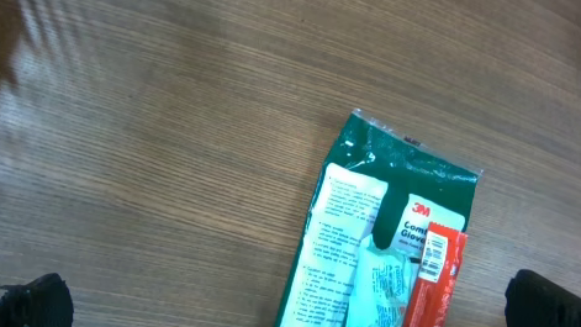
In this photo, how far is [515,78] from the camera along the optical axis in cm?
36.3

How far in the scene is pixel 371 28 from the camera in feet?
1.073

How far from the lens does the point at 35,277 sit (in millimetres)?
260

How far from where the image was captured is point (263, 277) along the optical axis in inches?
11.69

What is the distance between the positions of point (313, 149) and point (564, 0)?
303mm

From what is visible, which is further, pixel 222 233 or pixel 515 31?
pixel 515 31

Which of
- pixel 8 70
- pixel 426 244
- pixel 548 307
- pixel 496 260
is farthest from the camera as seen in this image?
pixel 496 260

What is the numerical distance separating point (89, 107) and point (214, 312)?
16.6 cm

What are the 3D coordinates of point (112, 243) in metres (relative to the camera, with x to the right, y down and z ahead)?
(-0.119, 0.054, 0.272)

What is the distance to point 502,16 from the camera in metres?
0.362

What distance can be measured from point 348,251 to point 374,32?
0.583ft

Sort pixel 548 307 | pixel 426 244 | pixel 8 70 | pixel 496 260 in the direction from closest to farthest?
1. pixel 548 307
2. pixel 8 70
3. pixel 426 244
4. pixel 496 260

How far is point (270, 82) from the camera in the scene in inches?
11.97

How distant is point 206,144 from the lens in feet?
0.952

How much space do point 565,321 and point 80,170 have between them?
0.902 ft

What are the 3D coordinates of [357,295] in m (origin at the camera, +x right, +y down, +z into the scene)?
(0.048, 0.095, 0.291)

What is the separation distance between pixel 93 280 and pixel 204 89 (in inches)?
5.88

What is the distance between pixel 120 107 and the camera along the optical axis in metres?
0.277

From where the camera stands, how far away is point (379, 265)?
0.963 ft

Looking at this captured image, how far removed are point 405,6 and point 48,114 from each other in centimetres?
28.6

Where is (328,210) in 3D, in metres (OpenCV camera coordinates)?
(0.029, 0.035, 0.299)

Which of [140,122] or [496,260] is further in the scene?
[496,260]

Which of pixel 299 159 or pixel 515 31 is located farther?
pixel 515 31
